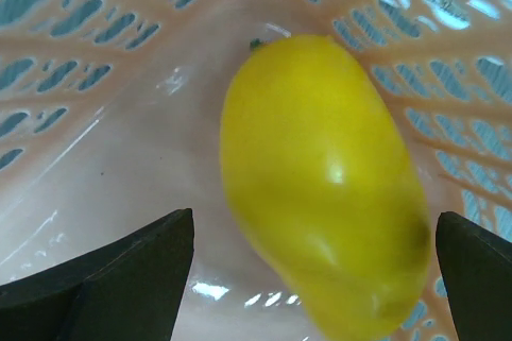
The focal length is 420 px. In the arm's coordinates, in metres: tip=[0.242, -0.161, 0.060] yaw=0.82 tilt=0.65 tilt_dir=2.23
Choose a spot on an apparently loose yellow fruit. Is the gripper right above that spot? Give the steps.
Apparently loose yellow fruit: at (317, 166)
Spot straight below the gripper: (313, 220)
Gap right in the picture: about -0.001 m
Gap up in the picture: about 0.025 m
Picture right, in the arm's axes = (cos(yaw), sin(yaw)) = (cos(0.82), sin(0.82)) = (0.682, 0.731)
Picture up, in the arm's axes = (-sin(yaw), cos(yaw)) = (-0.731, 0.682)
Move = gap right * picture right + gap up * picture up = -0.001 * (0.682, 0.731) + 0.025 * (-0.731, 0.682) = (-0.019, 0.016) m
New position = tip + move = (0.242, -0.161) + (-0.019, 0.016) = (0.223, -0.145) m
Length of the move = sqrt((-0.019)^2 + 0.016^2) = 0.025 m
Lined up (within 0.02 m)? 0.025 >= 0.02, so no
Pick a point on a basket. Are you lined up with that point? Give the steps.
Basket: at (113, 69)
Spot straight below the gripper: (313, 220)
Gap right in the picture: about -0.072 m
Gap up in the picture: about 0.053 m
Picture right, in the arm's axes = (cos(yaw), sin(yaw)) = (cos(0.82), sin(0.82)) = (0.682, 0.731)
Picture up, in the arm's axes = (-sin(yaw), cos(yaw)) = (-0.731, 0.682)
Move = gap right * picture right + gap up * picture up = -0.072 * (0.682, 0.731) + 0.053 * (-0.731, 0.682) = (-0.088, -0.016) m
New position = tip + move = (0.242, -0.161) + (-0.088, -0.016) = (0.154, -0.177) m
Length of the move = sqrt((-0.088)^2 + (-0.016)^2) = 0.089 m
Lined up (within 0.02 m)? 0.089 >= 0.02, so no
